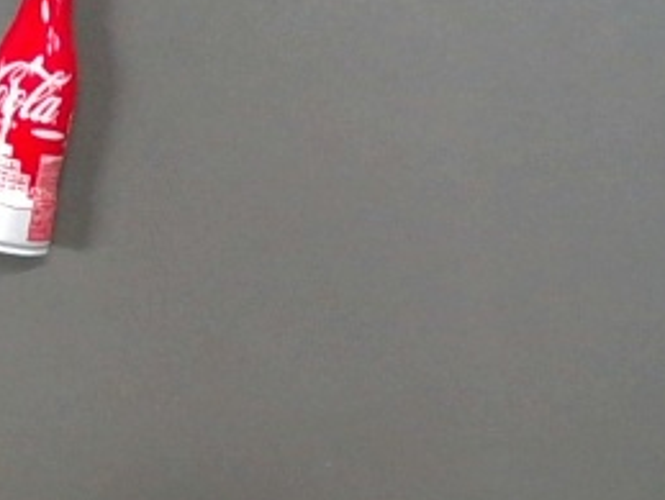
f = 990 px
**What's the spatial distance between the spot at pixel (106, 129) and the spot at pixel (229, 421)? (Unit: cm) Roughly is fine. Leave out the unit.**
21

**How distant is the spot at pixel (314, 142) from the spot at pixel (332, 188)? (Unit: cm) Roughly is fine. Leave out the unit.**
3

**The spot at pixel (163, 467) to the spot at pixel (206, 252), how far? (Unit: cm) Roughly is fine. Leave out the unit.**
16

